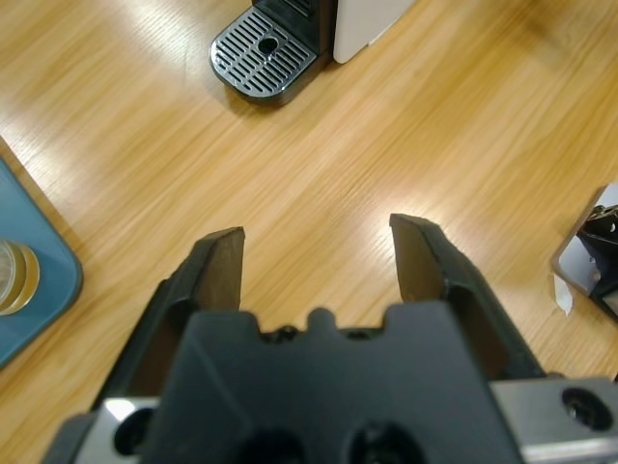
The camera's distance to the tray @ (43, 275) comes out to 24.4 cm.
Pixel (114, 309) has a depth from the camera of 24.3 cm.
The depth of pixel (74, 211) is 25.5 cm.
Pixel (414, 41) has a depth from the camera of 29.4 cm.
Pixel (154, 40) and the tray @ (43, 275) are 24.8 cm apart.
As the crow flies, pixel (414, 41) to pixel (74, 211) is 36.7 cm.
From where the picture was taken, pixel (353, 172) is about 26.9 cm away.
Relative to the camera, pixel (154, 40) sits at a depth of 28.5 cm.
